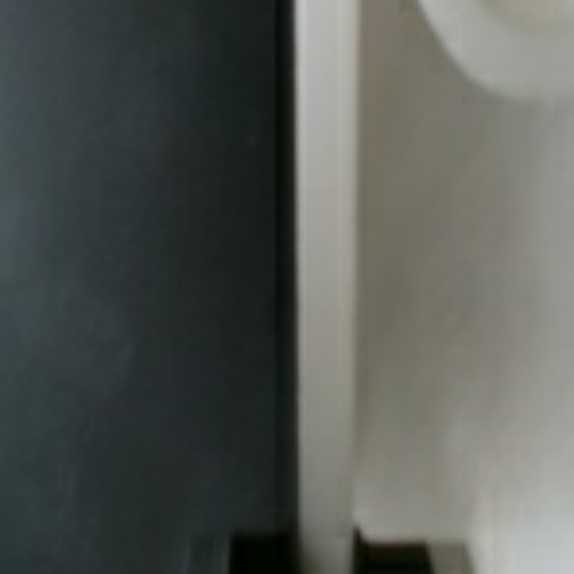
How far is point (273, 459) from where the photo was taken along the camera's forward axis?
0.375ft

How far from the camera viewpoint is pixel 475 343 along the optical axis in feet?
0.280

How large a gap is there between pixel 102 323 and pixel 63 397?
0.040 feet

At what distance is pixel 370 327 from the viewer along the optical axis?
0.279ft

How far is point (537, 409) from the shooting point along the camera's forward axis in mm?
87

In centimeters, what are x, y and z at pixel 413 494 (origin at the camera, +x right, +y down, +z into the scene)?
(1.8, 1.7, 8.9)

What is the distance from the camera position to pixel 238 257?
10.7 centimetres

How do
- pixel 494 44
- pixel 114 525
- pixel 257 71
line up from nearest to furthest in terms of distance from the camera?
pixel 494 44, pixel 257 71, pixel 114 525

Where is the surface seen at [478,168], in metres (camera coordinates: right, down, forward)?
(0.025, -0.009, 0.080)

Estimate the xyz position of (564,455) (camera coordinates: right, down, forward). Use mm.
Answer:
(39, 13, 88)

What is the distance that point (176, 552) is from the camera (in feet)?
0.395

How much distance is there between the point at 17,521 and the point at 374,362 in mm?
78

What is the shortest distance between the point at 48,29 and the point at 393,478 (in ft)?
0.228

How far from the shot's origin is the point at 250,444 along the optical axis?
114mm

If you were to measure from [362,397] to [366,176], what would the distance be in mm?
18

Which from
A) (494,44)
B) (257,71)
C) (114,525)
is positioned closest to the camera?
(494,44)

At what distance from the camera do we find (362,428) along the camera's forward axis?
8.8cm

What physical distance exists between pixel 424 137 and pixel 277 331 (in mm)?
39

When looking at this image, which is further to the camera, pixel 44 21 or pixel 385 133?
pixel 44 21

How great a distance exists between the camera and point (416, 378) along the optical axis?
0.284 feet

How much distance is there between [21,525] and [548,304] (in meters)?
0.100

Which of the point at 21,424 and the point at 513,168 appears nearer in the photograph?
the point at 513,168
